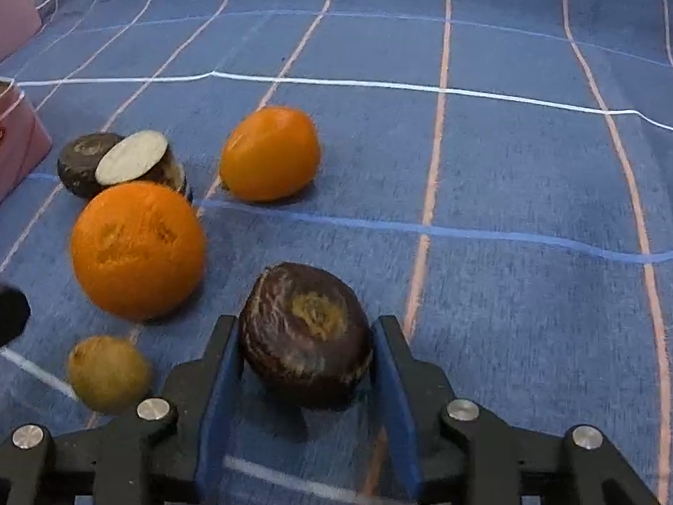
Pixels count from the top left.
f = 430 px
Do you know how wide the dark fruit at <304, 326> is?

Maybe 3.6 cm.

